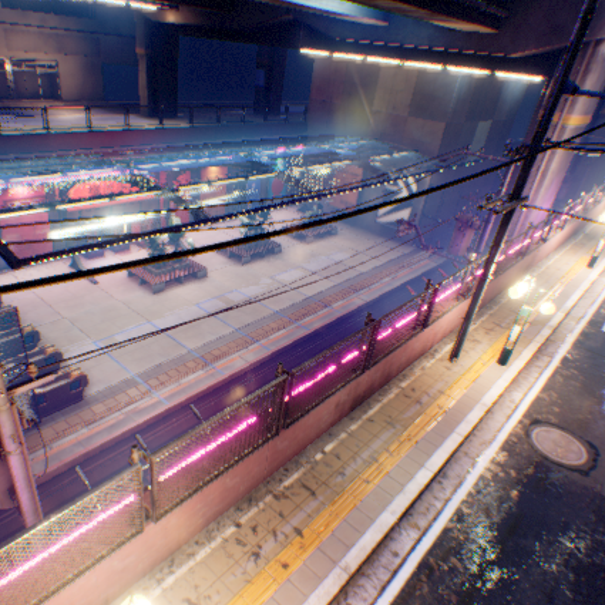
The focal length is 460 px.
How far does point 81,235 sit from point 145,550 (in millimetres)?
25660

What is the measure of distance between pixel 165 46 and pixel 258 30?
11535 mm

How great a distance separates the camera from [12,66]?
128 feet

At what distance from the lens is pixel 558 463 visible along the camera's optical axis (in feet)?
31.1

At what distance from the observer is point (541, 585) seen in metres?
6.98

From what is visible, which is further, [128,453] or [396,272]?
[396,272]

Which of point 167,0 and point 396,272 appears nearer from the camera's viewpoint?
point 167,0

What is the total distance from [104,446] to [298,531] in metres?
11.1

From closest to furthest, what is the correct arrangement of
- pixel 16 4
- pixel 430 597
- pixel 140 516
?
pixel 140 516 → pixel 430 597 → pixel 16 4

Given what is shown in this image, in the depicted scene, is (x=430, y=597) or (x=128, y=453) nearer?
(x=430, y=597)

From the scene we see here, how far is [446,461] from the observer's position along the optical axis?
29.3 feet

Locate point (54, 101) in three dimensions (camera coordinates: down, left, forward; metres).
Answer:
(-18.79, 23.50, 42.49)

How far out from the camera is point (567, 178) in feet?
106

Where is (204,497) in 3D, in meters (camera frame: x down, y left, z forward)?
(2.79, 1.41, 6.20)

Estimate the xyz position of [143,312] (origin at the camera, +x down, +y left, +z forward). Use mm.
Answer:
(579, 8393, 23158)

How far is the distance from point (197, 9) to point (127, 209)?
12861 mm

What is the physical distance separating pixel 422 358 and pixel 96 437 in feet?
37.7

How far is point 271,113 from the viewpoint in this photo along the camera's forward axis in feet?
162

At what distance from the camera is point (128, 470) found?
466cm

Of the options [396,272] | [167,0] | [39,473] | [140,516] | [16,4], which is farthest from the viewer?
[16,4]

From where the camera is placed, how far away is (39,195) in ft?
81.0

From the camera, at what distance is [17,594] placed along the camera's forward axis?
407cm

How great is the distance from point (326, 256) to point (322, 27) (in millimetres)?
13817
